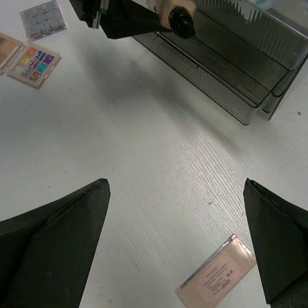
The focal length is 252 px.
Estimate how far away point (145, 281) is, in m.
0.325
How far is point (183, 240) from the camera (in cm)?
33.9
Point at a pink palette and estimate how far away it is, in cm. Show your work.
Pixel: (217, 281)
Endpoints: (203, 263), (230, 290)
Apparent span = sqrt((230 - 203)**2 + (290 - 263)**2) = 38 px
Actual span ~ 4.6 cm
Depth = focal length * actual span / apparent span = 252 * 4.6 / 38 = 30.5 cm
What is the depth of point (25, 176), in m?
0.376
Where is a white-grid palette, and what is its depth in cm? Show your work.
Pixel: (44, 18)
Endpoints: (23, 27), (61, 13)
Apparent span = sqrt((61 - 23)**2 + (27 - 13)**2) = 40 px
Actual span ~ 7.5 cm
Depth = focal length * actual span / apparent span = 252 * 7.5 / 40 = 47.2 cm
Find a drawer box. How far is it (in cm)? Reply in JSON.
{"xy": [238, 58], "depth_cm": 35.7}
